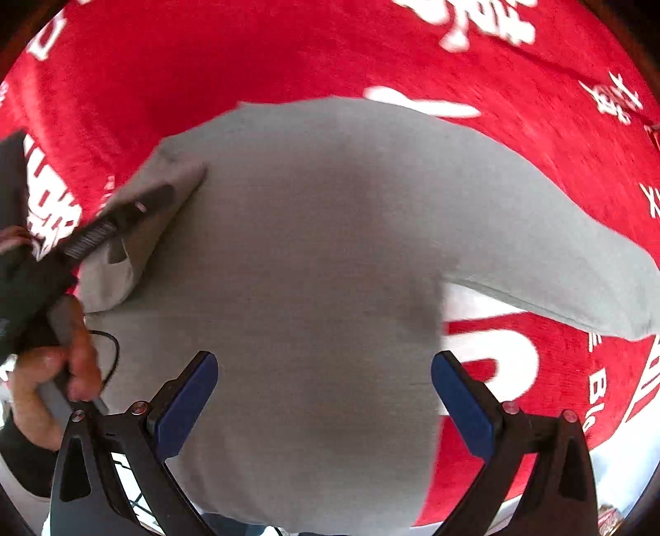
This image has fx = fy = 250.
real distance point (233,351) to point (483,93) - 37 centimeters
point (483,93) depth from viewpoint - 19 centimeters
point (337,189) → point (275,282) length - 8 centimeters
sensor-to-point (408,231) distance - 16 centimeters
